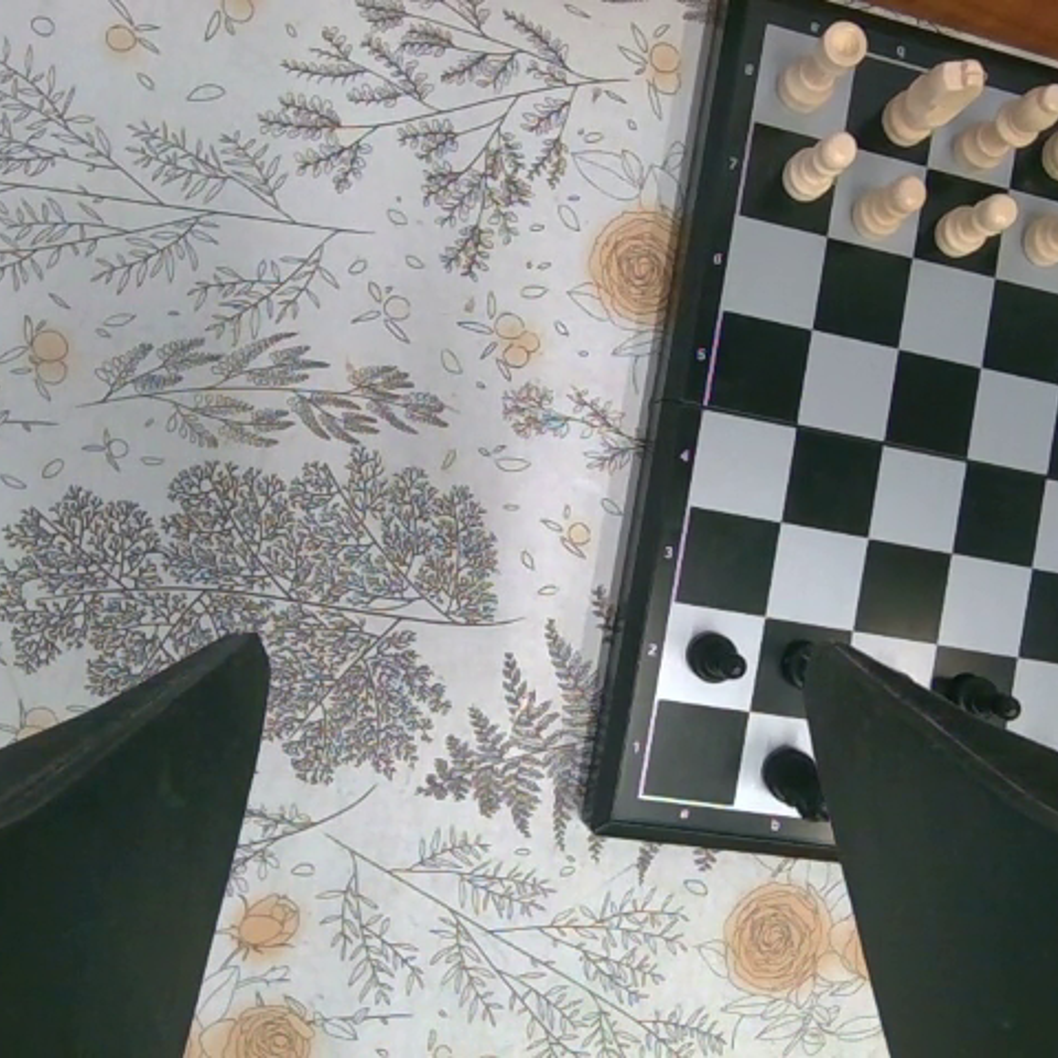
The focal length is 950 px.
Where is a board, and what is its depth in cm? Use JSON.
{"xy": [999, 472], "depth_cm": 32.5}
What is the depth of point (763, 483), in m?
0.31
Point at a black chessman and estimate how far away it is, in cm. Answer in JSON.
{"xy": [792, 776], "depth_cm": 30.7}
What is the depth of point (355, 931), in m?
0.31
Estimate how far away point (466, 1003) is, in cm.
31.3
